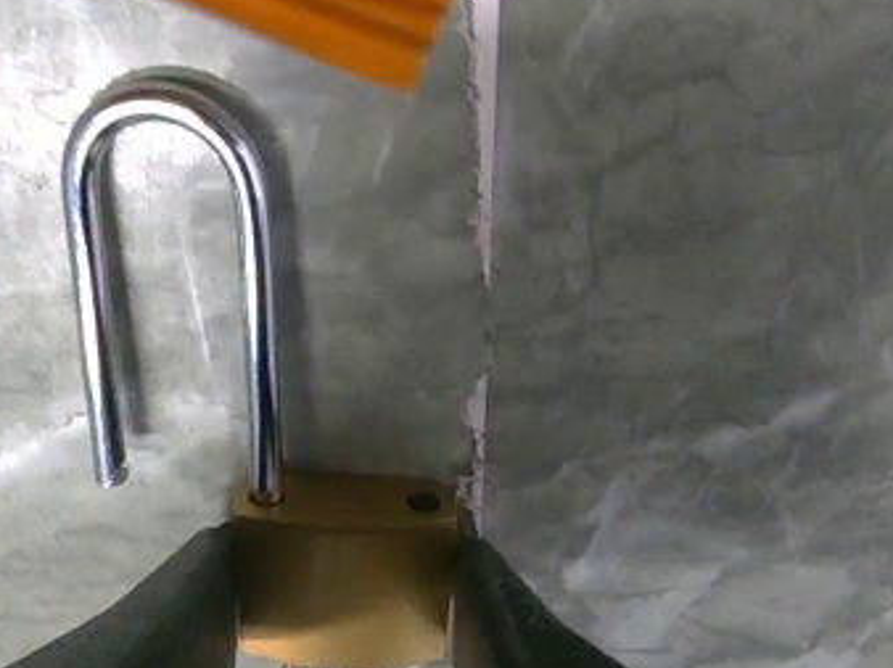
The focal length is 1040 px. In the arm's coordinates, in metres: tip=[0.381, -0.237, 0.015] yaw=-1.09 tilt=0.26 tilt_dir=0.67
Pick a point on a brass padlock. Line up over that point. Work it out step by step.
Brass padlock: at (344, 555)
Where the gripper would land: (349, 554)
Error right in the picture: about 0.001 m
Error up in the picture: about 0.008 m
Picture right, in the arm's axes = (cos(yaw), sin(yaw)) = (cos(-1.09), sin(-1.09)) = (0.462, -0.887)
Picture up, in the arm's axes = (-sin(yaw), cos(yaw)) = (0.887, 0.462)
Move = error right * picture right + error up * picture up = 0.001 * (0.462, -0.887) + 0.008 * (0.887, 0.462) = (0.008, 0.003) m
Target = tip + move = (0.381, -0.237) + (0.008, 0.003) = (0.389, -0.234) m
Distance to move = sqrt(0.008^2 + 0.003^2) = 0.009 m
Lined up to begin with (within 0.02 m)? 0.009 < 0.02, so yes
